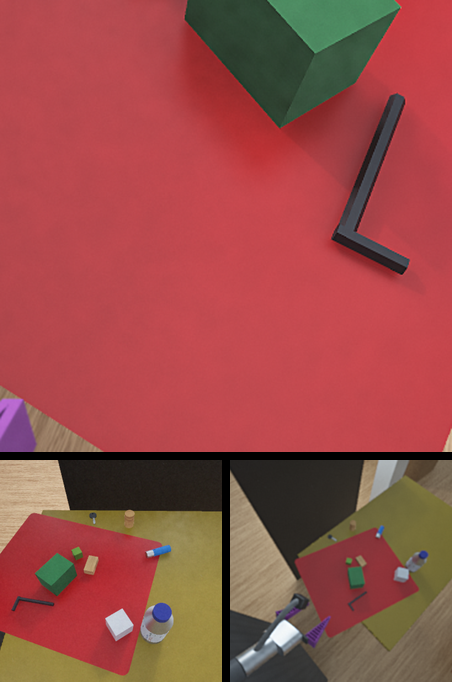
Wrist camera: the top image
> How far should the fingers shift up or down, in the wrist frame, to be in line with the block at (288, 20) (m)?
Up 0.037 metres.
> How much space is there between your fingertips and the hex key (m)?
About 0.172 metres.
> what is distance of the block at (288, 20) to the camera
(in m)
About 0.231 metres.
